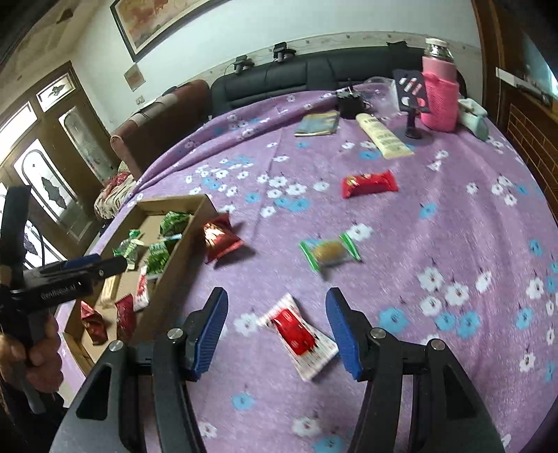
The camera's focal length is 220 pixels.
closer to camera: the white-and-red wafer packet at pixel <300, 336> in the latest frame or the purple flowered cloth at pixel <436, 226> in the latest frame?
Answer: The white-and-red wafer packet.
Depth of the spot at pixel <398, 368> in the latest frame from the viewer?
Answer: 54 mm.
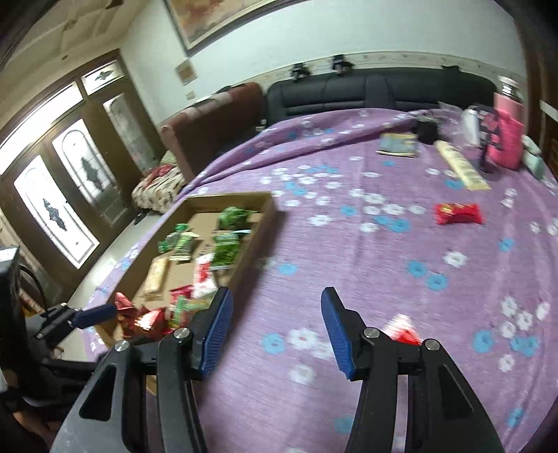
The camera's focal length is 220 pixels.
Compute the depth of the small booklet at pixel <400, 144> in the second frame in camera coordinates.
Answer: 359 mm.
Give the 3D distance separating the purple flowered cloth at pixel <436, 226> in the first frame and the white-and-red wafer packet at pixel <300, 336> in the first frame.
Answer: 176 mm.
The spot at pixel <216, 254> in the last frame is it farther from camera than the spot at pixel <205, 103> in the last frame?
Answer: No.
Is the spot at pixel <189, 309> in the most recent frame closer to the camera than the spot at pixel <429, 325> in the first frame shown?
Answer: No.
